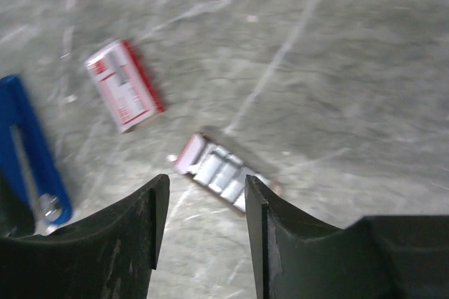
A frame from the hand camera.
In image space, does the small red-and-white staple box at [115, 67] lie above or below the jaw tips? Above.
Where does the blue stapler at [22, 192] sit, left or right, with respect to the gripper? Left.
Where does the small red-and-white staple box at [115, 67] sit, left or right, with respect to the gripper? Left.
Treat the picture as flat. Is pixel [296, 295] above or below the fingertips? Below.
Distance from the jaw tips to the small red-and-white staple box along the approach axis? ~4.4 inches.
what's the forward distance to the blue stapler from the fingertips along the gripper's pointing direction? ~1.5 inches.
